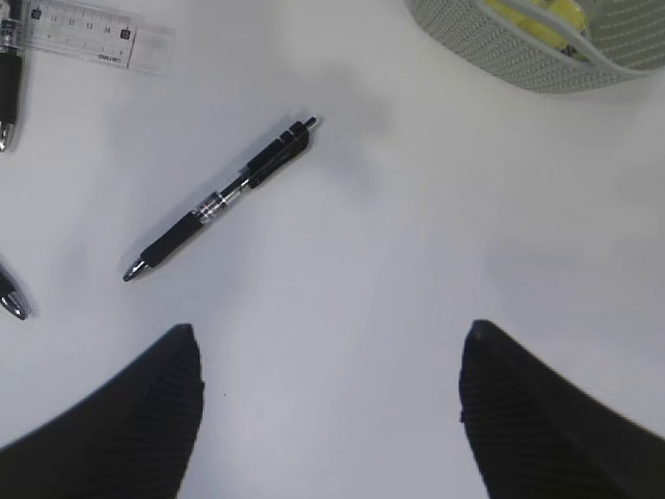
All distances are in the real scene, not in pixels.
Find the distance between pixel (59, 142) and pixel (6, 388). roughly 14.3 cm
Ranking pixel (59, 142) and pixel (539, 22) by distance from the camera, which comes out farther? The more distant is pixel (59, 142).
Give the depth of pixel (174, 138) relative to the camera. Around 30.8 cm.
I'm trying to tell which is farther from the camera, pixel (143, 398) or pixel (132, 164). Pixel (132, 164), I'd say.
